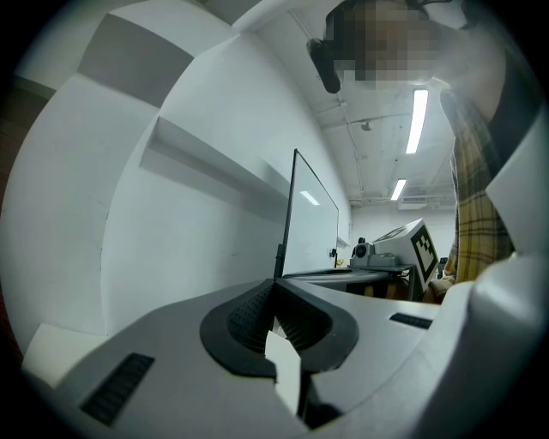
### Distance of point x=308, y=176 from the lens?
83.0 cm, roughly.

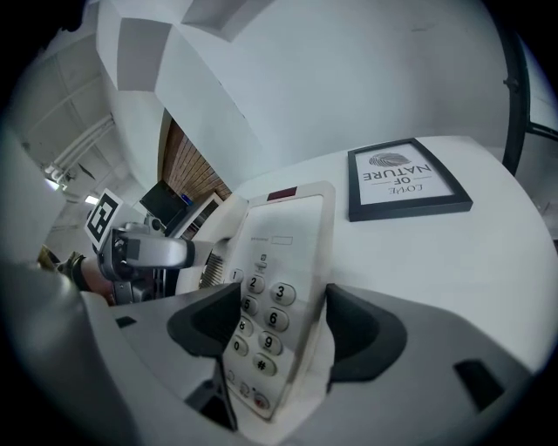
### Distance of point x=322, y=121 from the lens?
28.4 cm, roughly.

